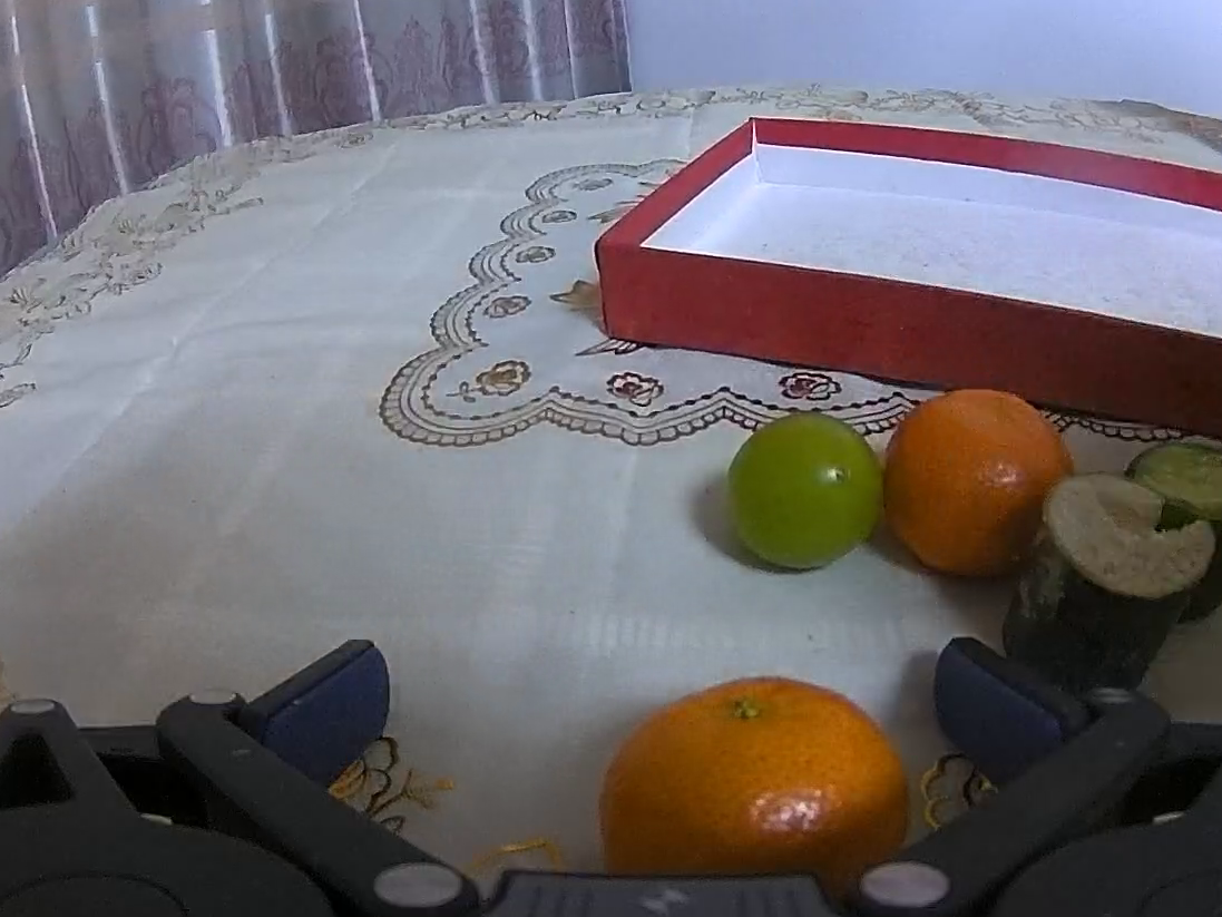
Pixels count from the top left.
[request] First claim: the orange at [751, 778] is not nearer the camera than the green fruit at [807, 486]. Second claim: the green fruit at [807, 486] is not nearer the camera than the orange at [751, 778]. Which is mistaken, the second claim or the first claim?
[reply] the first claim
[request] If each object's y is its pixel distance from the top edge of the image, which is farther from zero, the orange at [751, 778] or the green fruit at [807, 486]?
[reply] the orange
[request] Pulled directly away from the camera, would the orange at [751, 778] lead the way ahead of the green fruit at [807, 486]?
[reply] no
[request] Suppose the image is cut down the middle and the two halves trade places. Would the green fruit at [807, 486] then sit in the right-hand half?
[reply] no
